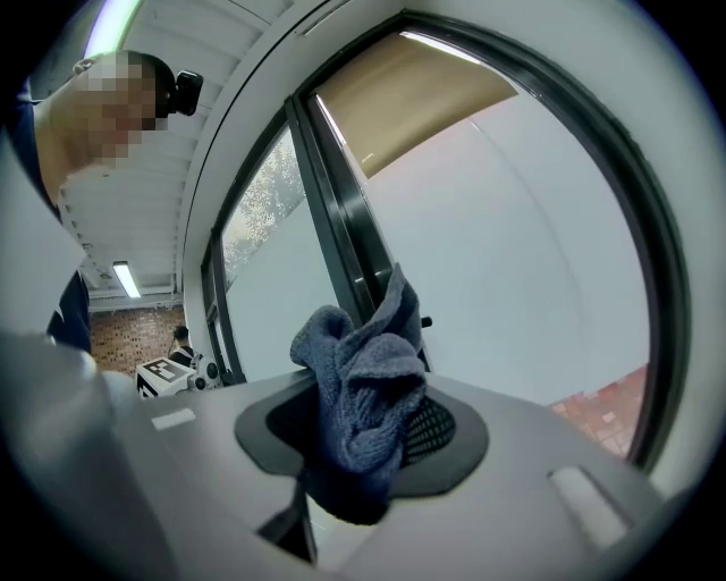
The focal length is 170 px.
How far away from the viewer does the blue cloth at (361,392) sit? 7.4 cm or so.
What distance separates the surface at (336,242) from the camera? About 52.7 cm.
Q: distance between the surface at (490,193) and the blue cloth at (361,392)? About 49.8 cm.
